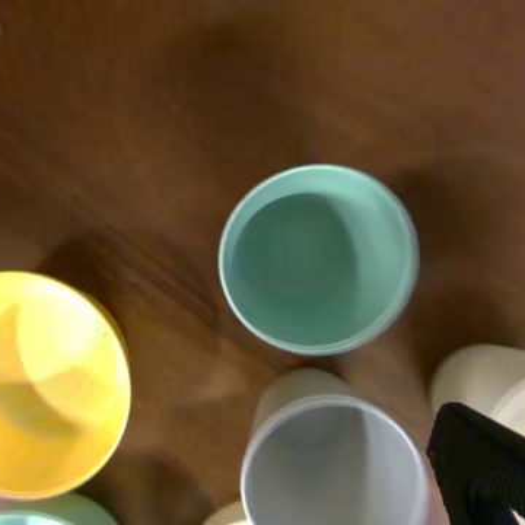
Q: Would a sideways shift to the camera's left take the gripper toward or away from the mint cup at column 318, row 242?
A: away from
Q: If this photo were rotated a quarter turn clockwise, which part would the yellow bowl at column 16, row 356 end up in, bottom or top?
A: top
